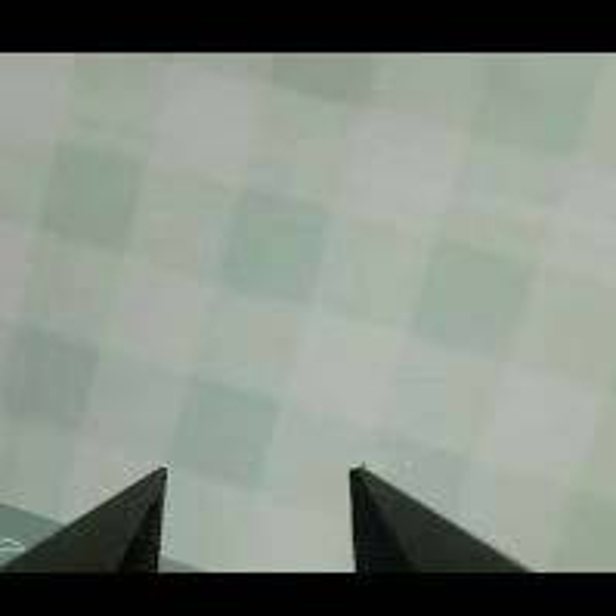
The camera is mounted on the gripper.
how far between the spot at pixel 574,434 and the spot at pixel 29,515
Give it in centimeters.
Around 23.0 centimeters.

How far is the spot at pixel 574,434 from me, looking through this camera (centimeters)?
Around 28.4 centimeters.

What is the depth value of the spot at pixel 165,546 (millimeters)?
Around 297 millimeters.

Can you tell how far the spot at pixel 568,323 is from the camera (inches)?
Around 11.1 inches.

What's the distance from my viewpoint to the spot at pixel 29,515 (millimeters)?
Around 300 millimeters.

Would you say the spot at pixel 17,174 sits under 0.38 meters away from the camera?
Yes.

